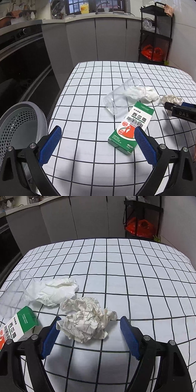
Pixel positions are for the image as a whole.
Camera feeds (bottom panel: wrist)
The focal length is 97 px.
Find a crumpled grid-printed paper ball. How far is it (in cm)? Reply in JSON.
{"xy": [88, 321], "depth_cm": 9.3}
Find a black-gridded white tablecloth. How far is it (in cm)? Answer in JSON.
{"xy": [145, 285], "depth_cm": 16.6}
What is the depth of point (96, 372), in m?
0.094
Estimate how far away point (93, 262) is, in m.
0.224
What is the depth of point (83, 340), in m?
0.100
